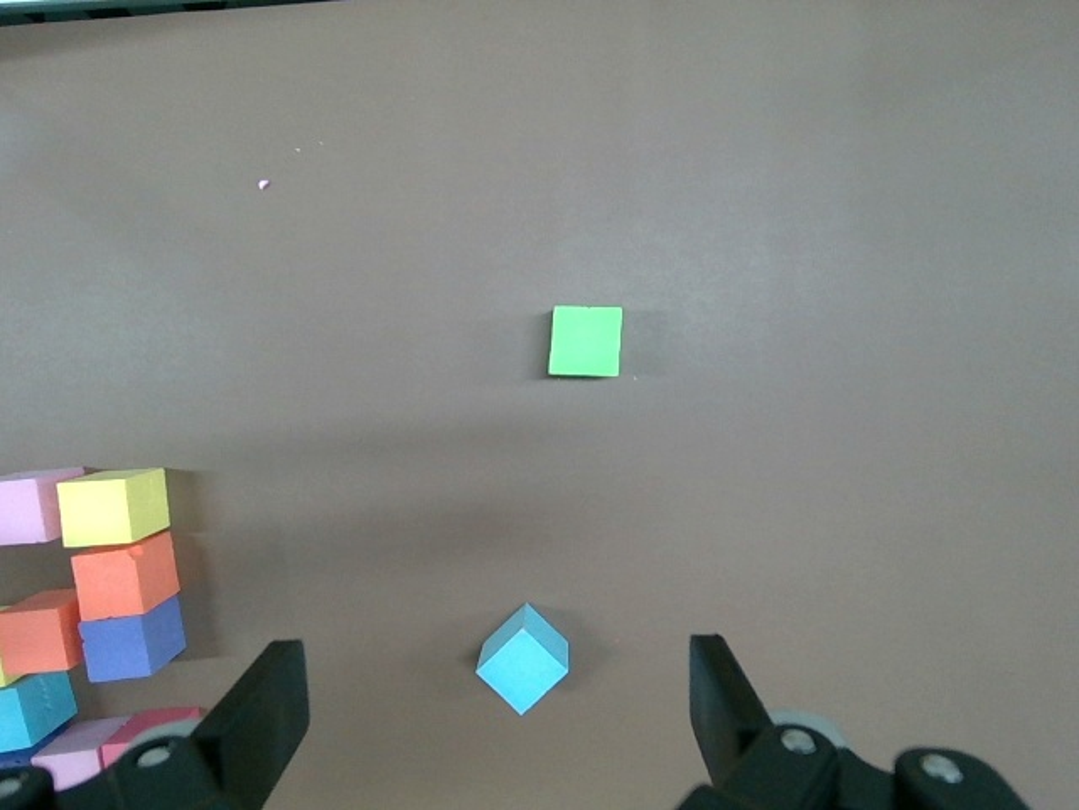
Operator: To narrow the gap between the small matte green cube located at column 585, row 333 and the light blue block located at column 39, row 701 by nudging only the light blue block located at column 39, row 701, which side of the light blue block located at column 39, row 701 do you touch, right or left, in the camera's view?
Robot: Left.
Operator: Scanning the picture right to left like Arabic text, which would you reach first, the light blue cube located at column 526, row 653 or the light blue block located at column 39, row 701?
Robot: The light blue cube.
